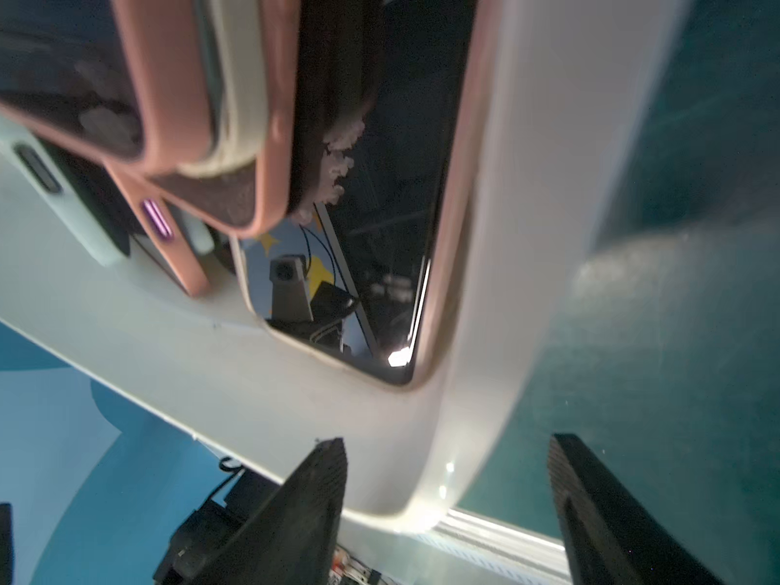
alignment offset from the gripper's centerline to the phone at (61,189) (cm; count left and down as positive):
(16, -6)
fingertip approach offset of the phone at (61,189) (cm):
7
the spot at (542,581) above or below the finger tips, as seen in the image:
below
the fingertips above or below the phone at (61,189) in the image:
below
